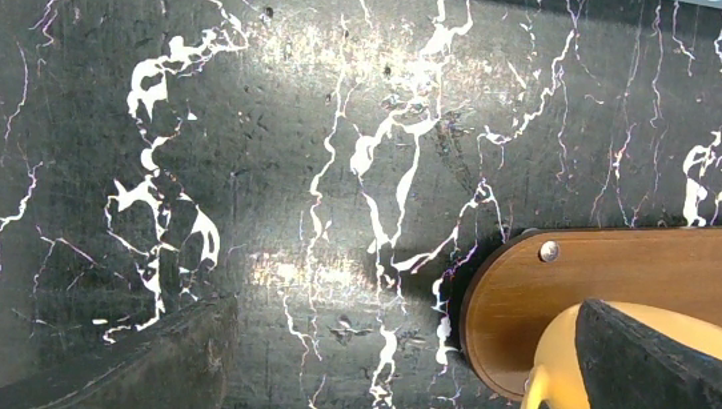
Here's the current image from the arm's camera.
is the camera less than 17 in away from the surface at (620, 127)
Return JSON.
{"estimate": true}

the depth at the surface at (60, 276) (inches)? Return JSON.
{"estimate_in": 11.1}

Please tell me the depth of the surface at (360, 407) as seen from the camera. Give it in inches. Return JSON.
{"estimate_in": 12.7}

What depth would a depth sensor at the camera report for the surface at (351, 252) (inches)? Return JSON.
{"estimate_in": 12.2}

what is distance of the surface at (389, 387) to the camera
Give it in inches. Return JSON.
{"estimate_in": 12.8}

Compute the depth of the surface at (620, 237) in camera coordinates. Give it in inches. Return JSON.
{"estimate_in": 12.4}

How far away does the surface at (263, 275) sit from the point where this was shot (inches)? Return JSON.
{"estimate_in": 11.9}

